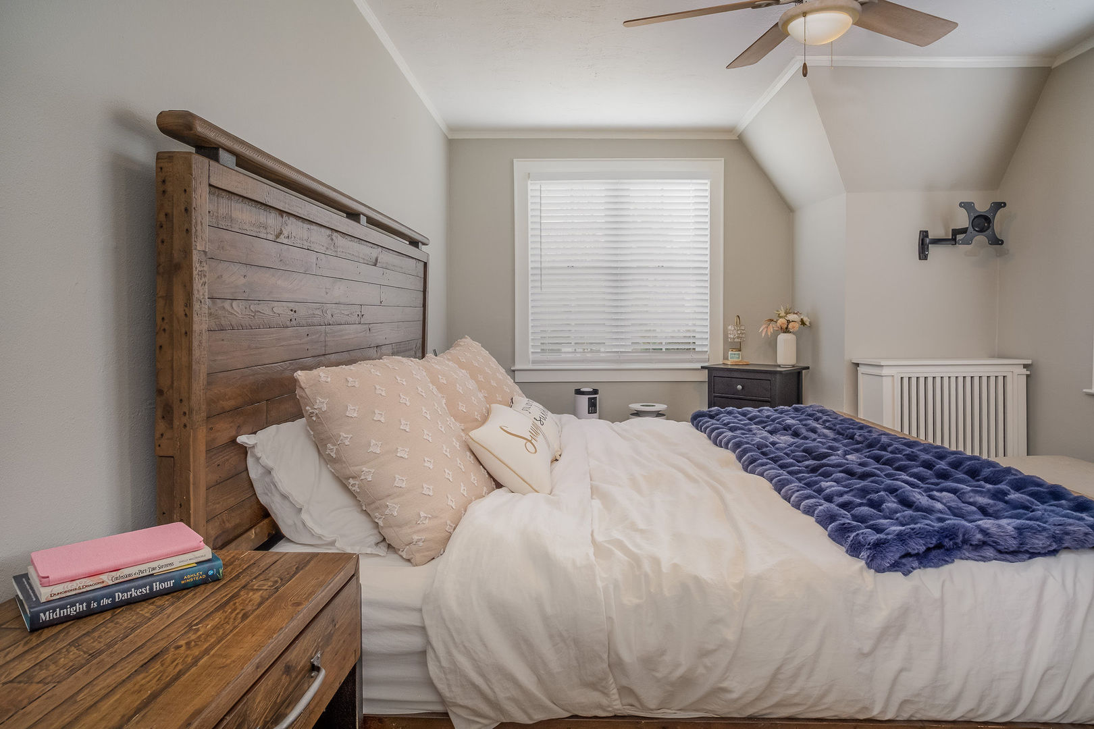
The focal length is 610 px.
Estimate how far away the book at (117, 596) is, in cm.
94.9
